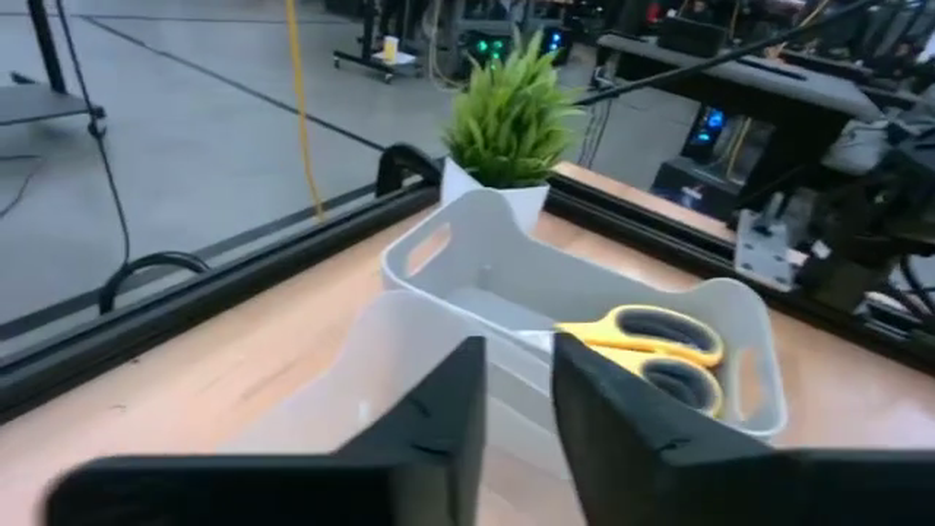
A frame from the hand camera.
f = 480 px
### To protect a centred gripper from the yellow scissor handles at pixel (665, 335), on which side should a bumper pad go, right or left?
right

### Sweeping your eyes across from the left edge, would the yellow scissor handles at pixel (665, 335) be seen after or before the midpoint?
after

